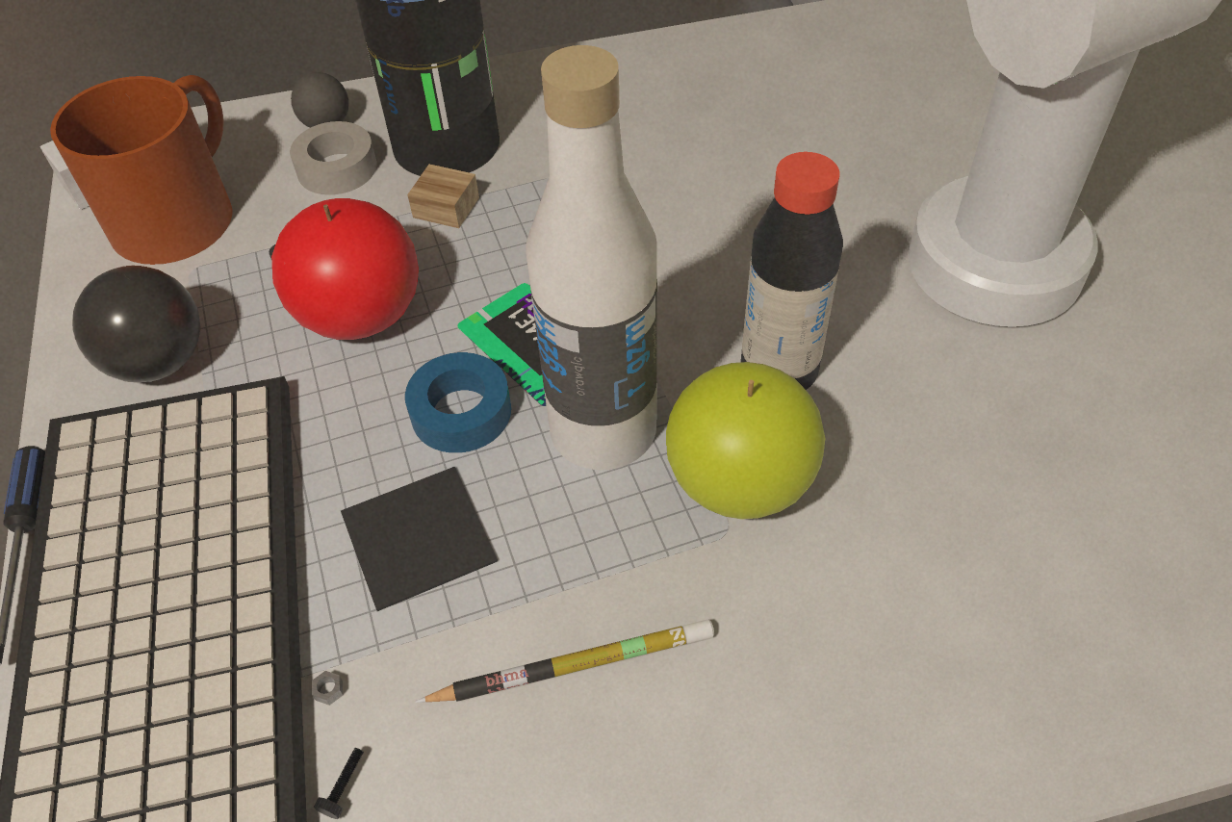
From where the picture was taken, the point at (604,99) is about 40.3 cm away.
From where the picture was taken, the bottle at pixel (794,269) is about 51.9 cm away.
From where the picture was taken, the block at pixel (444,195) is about 68.1 cm away.
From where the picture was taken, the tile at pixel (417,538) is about 54.5 cm away.
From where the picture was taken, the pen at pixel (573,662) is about 49.4 cm away.
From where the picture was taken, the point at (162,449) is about 57.0 cm away.
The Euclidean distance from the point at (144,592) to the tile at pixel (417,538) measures 13.3 cm.
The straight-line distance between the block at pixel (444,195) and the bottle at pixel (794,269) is 26.6 cm.
